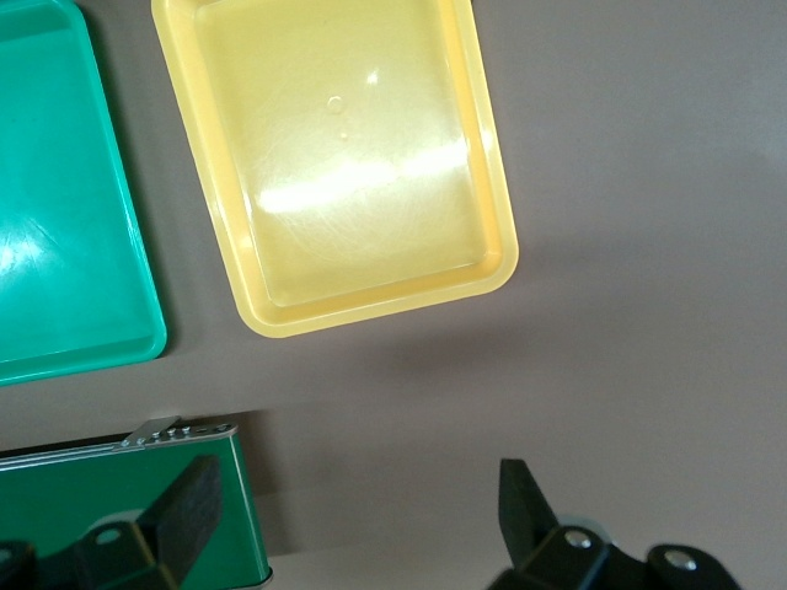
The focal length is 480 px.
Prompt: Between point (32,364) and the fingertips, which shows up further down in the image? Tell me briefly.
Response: In the image, the fingertips appear further down.

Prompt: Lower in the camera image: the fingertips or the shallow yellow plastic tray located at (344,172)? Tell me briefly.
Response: The fingertips are lower in the camera image.

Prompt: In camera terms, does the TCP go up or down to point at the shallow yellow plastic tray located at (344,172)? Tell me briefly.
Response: Move the hand up.

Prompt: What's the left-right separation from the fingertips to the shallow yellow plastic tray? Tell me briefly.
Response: My estimate is 3.5 centimeters left.

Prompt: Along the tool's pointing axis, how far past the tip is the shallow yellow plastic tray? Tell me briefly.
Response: Looks like 30.1 centimeters.

